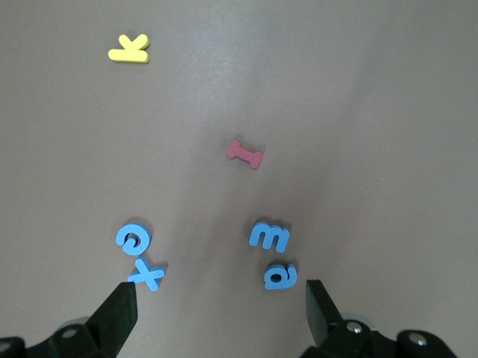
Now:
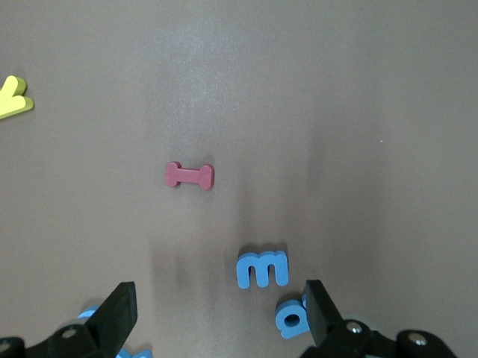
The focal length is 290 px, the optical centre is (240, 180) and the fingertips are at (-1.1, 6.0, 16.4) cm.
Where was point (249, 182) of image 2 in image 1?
[283, 173]
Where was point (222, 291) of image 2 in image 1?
[234, 243]
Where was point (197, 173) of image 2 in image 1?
[251, 155]
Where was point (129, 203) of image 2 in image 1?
[192, 158]
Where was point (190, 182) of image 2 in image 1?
[244, 159]
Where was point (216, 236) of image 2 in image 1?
[245, 203]
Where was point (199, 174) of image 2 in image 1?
[252, 156]
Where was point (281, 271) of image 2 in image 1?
[282, 242]
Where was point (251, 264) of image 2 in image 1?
[263, 230]
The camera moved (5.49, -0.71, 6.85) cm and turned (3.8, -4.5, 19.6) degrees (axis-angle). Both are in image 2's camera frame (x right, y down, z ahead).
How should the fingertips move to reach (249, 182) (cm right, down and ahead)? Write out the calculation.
Same point in image 1: (283, 173)
Lens distortion: small
Corrected for the turn = (283, 173) rotated by (-3.8, 4.5, -19.6) degrees = (304, 174)
Disparity in x = 304 - 249 = 55 px
Pixels from centre = 304 - 240 = 64 px
Depth = (focal length * move right - pixels from centre * move ahead) / disparity = (290 * 5.49 - 64 * 6.85) / 55 = (1592.1 - 438.4) / 55 = 1153.7 / 55 = 21.0 cm
Right of the camera = (x - centre x) * depth / focal length = (249 - 240) * 21.0 / 290 = 0.7 cm
Down from the camera = (y - centre y) * depth / focal length = (182 - 180) * 21.0 / 290 = 0.1 cm
Offset = (right, down, depth) - fingertips = (0.7, 0.1, 21.0) - (-1.1, 6.0, 16.4) = (1.8, -5.9, 4.6) cm
Between the fingers? no
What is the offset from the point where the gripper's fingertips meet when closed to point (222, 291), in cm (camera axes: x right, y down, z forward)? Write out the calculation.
Same point in image 1: (234, 243)
Lens distortion: small
Corrected for the turn = (234, 243) rotated by (-3.8, 4.5, -19.6) degrees = (282, 258)
Disparity in x = 282 - 222 = 60 px
Pixels from centre = 282 - 240 = 42 px
Depth = (focal length * move right - pixels from centre * move ahead) / disparity = (290 * 5.49 - 42 * 6.85) / 60 = (1592.1 - 287.7) / 60 = 1304.4 / 60 = 21.7 cm
Right of the camera = (x - centre x) * depth / focal length = (222 - 240) * 21.7 / 290 = -1.3 cm
Down from the camera = (y - centre y) * depth / focal length = (291 - 180) * 21.7 / 290 = 8.3 cm
Offset = (right, down, depth) - fingertips = (-1.3, 8.3, 21.7) - (-1.1, 6.0, 16.4) = (-0.2, 2.3, 5.3) cm
Between the fingers? no
